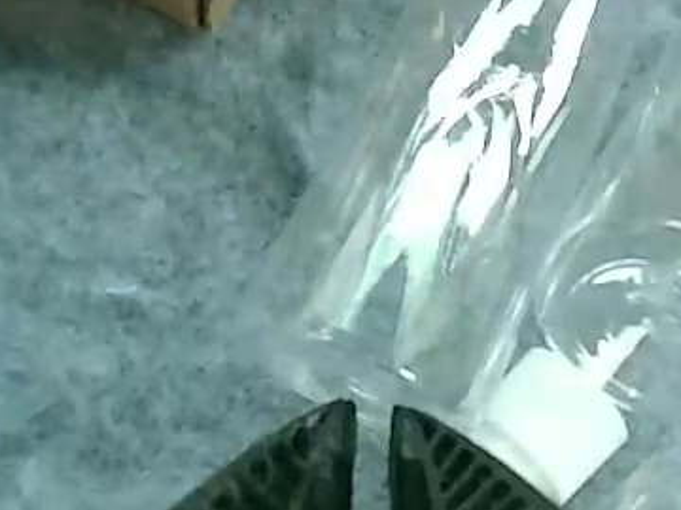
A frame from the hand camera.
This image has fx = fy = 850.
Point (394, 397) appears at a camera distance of 14.6 centimeters.
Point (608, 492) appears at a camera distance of 14.8 centimeters.
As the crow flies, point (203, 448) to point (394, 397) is 3.2 centimeters.
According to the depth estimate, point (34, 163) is 14.9 centimeters from the camera.
